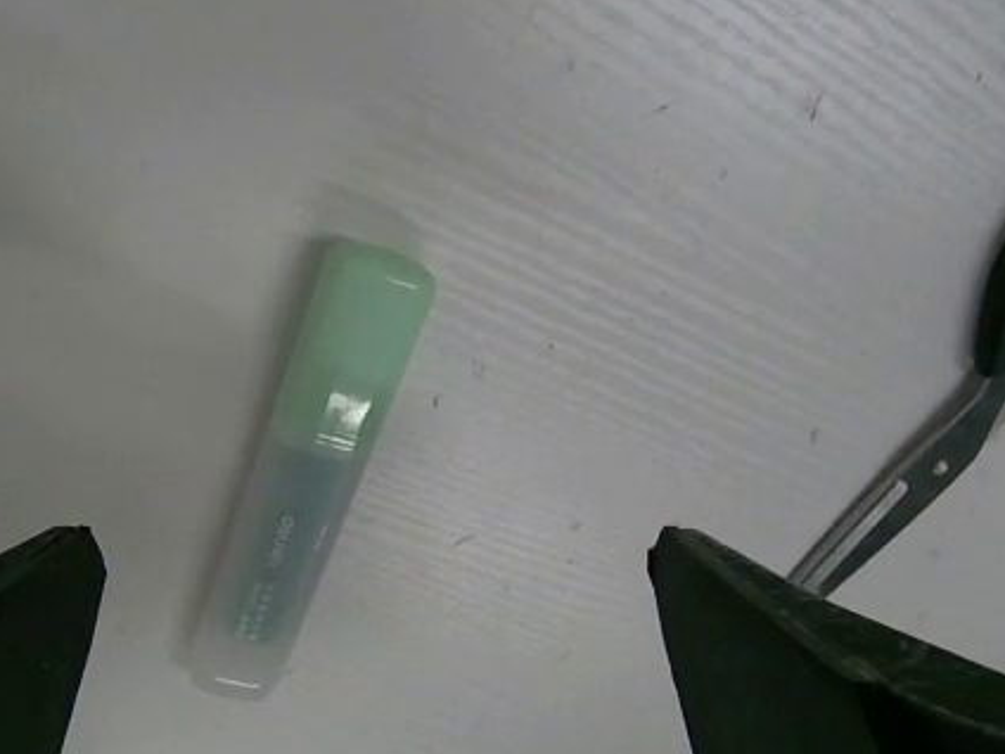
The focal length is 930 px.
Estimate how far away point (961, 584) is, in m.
0.260
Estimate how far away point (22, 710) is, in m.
0.120
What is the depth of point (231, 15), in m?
0.177
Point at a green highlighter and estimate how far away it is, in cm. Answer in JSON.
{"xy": [370, 302], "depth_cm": 19.3}
